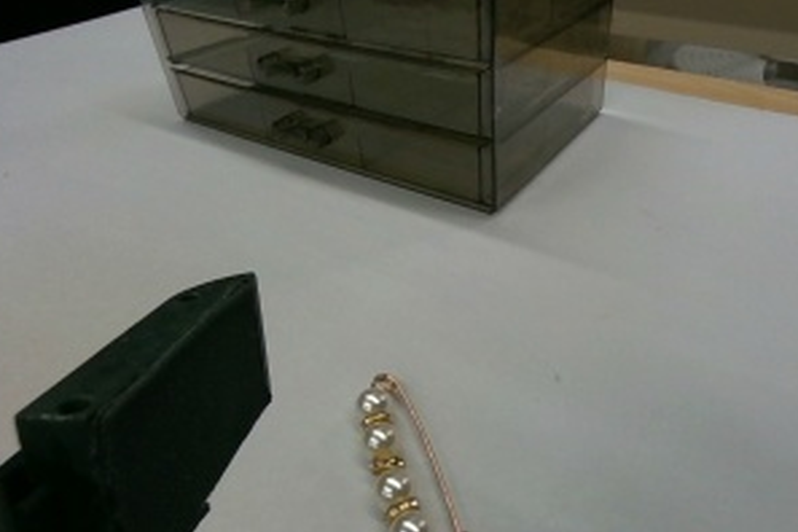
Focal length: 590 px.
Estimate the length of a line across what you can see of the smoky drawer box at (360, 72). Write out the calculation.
Actual size ≈ 25.5 cm
Opposite edges: (170, 72), (603, 72)
Size in the image = 603 - 170 = 433 px
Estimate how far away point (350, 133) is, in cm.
29.5
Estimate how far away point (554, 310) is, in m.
0.222
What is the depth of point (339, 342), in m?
0.211
